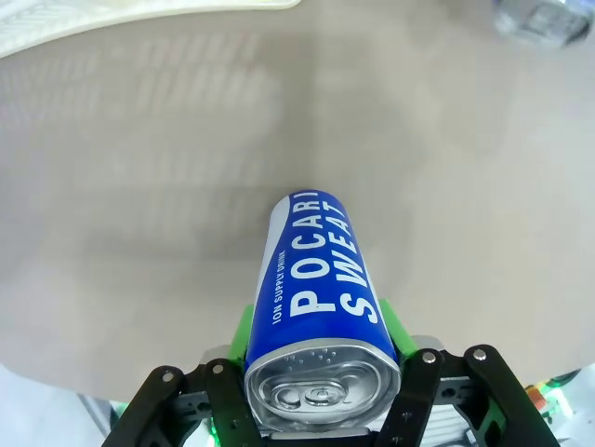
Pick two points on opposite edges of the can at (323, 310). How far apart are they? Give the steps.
Physical size ~ 4.5 cm
Endpoints: (253, 312), (381, 309)
Size in the image = sqrt((381 - 253)**2 + (312 - 309)**2) = 128 px
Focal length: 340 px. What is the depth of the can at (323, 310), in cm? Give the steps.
Depth = focal length * physical size / size in the image = 340 * 4.5 / 128 = 12.0 cm
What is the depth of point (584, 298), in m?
0.264
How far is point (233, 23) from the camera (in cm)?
16.9
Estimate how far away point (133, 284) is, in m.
0.236
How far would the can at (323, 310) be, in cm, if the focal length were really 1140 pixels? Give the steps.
Depth = focal length * physical size / size in the image = 1140 * 4.5 / 128 = 40.1 cm
